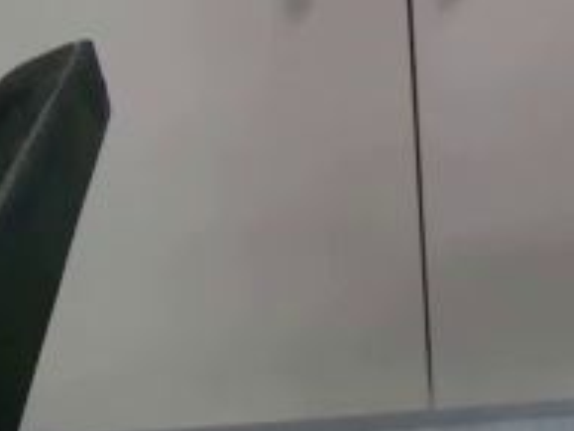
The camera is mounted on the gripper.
* **straight-line distance the double cabinet doors near column 40, row 13 to point column 447, row 69:** 21.9 centimeters
* **the double cabinet doors near column 40, row 13 depth from viewpoint:** 50.0 centimeters
* **point column 388, row 301 → point column 438, row 84 length:** 19.9 centimeters
* **range to point column 447, row 69:** 52.6 centimeters
* **3D distance between point column 426, row 132 and point column 548, row 22:** 10.1 centimeters
* **point column 438, row 84 observed depth:** 53.5 centimeters
* **farther from viewpoint point column 426, row 132 vs point column 388, row 301:** Point column 388, row 301
* **point column 402, row 117 z distance from camera:** 55.3 centimeters
